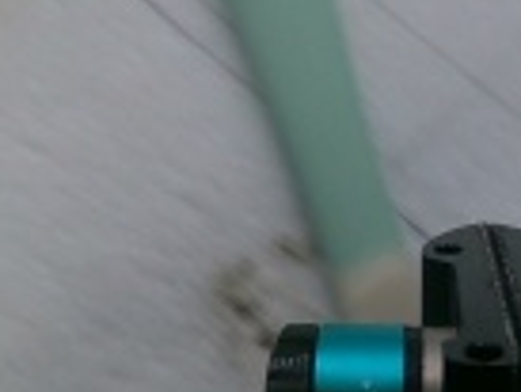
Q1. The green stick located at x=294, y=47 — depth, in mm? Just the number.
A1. 136

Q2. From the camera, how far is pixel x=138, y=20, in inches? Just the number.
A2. 5.5

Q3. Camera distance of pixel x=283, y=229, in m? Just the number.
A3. 0.123

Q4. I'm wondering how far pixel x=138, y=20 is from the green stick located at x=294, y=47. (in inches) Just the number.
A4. 1.0

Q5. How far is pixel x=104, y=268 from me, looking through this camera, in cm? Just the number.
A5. 12.3

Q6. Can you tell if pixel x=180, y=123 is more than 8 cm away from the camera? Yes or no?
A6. Yes.

